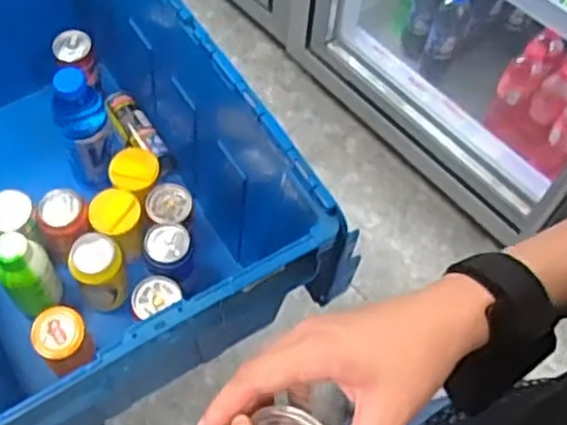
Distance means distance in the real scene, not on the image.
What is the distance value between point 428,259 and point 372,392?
3.735 feet

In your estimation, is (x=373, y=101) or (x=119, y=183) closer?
(x=119, y=183)

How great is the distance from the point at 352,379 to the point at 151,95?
75.9cm

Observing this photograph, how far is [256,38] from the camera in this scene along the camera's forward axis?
171.6cm

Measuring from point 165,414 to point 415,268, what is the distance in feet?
1.84

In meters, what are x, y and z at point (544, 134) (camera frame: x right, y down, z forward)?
(0.450, -0.138, 1.330)

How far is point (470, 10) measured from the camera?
1.38m

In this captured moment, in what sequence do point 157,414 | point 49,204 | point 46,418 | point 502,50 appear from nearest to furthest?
point 46,418 → point 49,204 → point 157,414 → point 502,50

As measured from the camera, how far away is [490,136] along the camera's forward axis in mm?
1372

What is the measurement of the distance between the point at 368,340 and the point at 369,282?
3.483ft

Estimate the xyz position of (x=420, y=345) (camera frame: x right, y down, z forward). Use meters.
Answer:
(0.072, 0.070, 0.405)

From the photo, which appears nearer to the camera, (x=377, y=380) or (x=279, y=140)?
(x=377, y=380)

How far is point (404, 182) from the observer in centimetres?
159.5

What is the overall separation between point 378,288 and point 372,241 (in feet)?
0.34

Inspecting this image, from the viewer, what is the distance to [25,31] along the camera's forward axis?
39.86 inches

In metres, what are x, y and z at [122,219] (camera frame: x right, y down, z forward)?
(-0.204, 0.009, 0.911)

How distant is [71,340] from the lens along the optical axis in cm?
79.6

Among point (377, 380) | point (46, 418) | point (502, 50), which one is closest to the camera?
point (377, 380)

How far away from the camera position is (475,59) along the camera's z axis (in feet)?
4.85

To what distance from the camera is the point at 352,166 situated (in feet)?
5.28

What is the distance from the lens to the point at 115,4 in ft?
3.40

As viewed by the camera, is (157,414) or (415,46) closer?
(157,414)

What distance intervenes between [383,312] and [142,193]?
0.57 metres
